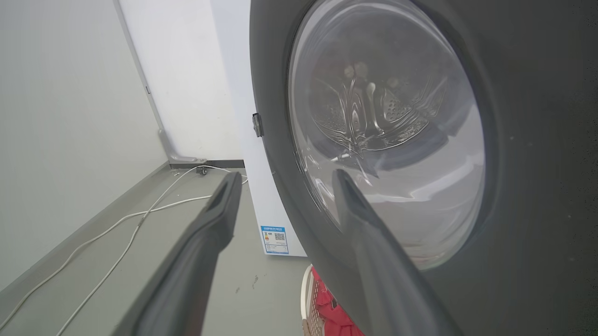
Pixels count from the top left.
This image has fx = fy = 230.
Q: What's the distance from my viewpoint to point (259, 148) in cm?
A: Looks like 51.0 cm.
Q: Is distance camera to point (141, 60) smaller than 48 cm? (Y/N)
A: N
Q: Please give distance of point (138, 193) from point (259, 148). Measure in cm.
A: approx 89.9 cm
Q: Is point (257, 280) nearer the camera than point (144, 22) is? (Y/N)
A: Y
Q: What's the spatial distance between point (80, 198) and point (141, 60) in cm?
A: roughly 65.9 cm
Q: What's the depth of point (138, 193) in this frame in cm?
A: About 108.0 cm.
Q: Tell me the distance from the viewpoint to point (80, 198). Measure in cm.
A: It's 82.2 cm away.
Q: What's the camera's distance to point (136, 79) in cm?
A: Depth: 105.4 cm.
